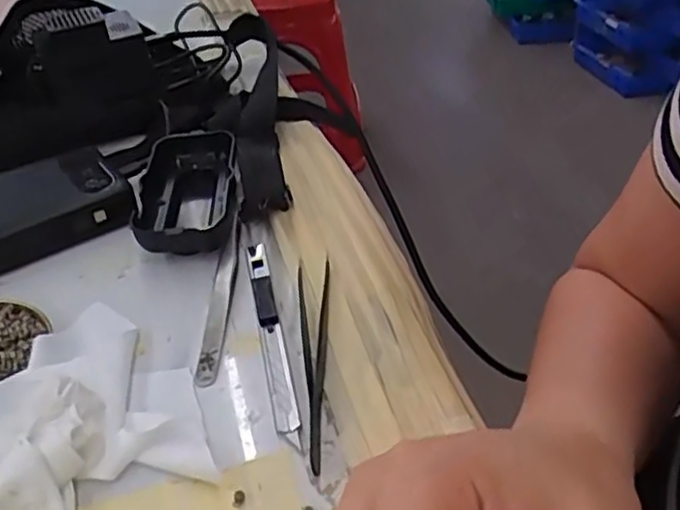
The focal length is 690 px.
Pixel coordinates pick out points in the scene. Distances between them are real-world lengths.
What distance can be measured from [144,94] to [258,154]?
138 millimetres

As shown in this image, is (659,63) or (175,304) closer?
(175,304)

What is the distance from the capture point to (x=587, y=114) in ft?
6.941

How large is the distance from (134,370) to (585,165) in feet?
6.270

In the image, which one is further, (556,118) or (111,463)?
(556,118)

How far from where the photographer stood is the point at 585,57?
7.477 ft

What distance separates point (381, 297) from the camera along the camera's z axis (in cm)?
34.0

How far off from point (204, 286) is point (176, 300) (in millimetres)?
16

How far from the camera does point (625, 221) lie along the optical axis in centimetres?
34.7

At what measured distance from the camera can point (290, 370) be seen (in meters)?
0.312

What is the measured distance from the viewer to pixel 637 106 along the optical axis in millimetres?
2079

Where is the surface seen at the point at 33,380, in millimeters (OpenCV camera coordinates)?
(-131, 54, 293)

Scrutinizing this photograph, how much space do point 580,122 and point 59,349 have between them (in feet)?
6.672

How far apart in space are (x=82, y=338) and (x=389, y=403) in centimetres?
15.1

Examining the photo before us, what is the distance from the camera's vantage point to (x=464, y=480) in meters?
0.172

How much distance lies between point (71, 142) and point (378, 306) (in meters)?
0.275

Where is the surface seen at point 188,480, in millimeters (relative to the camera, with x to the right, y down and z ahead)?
(-60, 89, 271)

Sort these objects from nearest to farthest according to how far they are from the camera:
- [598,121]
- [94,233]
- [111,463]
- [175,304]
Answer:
[111,463], [175,304], [94,233], [598,121]

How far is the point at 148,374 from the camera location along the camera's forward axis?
317 mm

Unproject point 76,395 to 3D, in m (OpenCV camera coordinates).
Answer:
(-0.108, 0.058, 0.282)

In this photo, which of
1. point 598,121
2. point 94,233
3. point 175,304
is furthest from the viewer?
point 598,121

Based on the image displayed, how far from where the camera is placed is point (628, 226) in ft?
1.126

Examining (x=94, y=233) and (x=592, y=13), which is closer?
(x=94, y=233)
